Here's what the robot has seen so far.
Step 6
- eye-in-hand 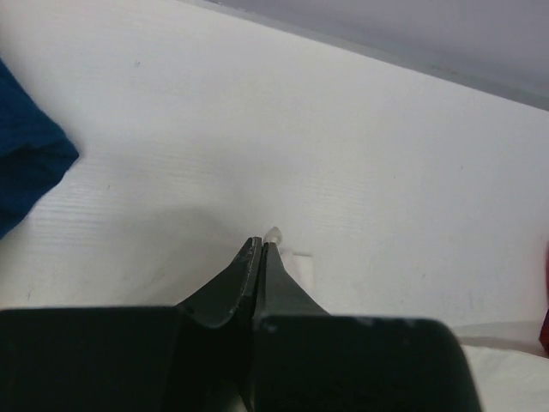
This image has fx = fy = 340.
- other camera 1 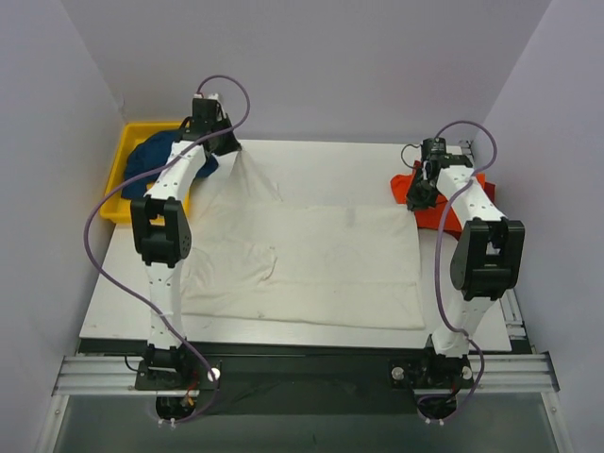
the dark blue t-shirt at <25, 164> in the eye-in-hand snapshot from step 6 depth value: 20.0 cm
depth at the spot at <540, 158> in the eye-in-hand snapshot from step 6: 44.4 cm
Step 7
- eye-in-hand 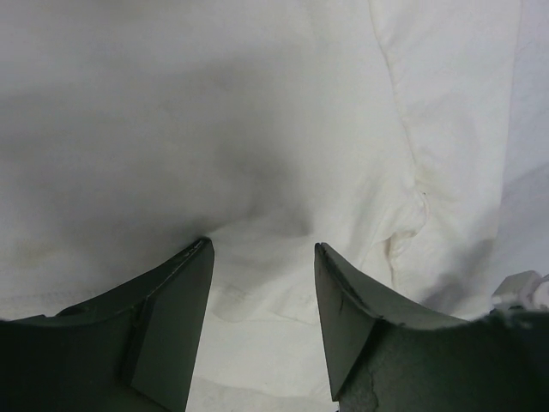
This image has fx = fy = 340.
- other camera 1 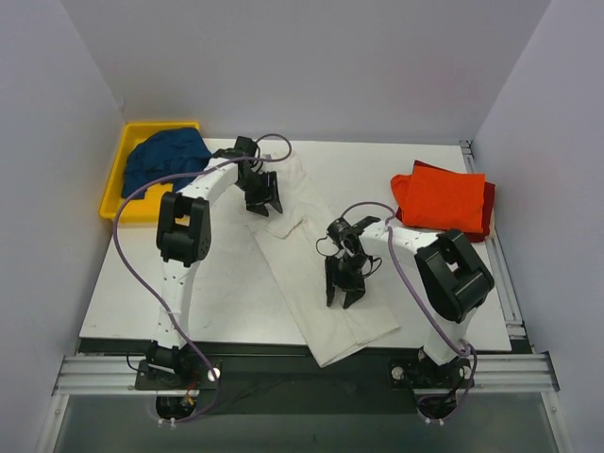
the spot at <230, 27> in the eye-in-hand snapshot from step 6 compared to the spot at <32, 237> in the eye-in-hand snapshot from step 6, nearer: the spot at <32, 237> in the eye-in-hand snapshot from step 6
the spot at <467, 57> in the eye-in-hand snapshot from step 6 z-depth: 33.1 cm
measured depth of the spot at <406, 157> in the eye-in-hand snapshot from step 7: 18.9 cm
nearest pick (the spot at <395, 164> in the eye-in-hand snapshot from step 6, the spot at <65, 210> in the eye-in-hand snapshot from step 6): the spot at <65, 210> in the eye-in-hand snapshot from step 6
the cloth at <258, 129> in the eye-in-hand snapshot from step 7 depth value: 12.9 cm
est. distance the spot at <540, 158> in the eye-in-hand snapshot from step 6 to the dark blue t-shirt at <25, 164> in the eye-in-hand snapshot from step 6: 56.3 cm
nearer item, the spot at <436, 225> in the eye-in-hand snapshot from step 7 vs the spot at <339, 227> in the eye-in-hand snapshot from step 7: the spot at <339, 227> in the eye-in-hand snapshot from step 7
